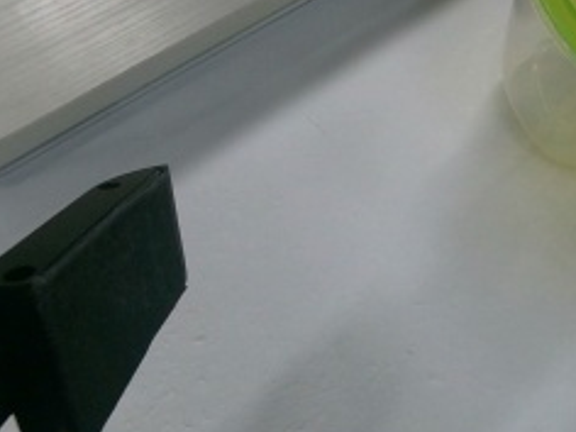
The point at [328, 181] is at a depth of 178 millimeters.
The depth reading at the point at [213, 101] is 204 millimeters.
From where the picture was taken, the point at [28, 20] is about 217 millimeters away.
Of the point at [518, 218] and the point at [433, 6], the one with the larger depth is the point at [433, 6].
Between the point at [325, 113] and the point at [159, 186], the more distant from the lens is the point at [325, 113].
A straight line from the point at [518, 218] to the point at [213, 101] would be 118 millimeters long.
